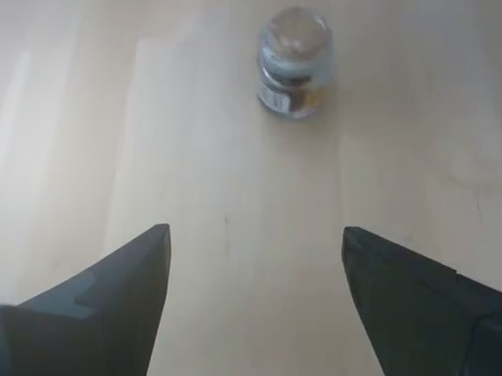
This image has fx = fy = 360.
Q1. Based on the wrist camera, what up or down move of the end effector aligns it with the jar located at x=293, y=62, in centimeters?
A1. 5 cm up

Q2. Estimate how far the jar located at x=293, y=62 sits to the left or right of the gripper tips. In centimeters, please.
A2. 3 cm right

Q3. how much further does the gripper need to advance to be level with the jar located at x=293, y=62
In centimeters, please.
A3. roughly 10 cm

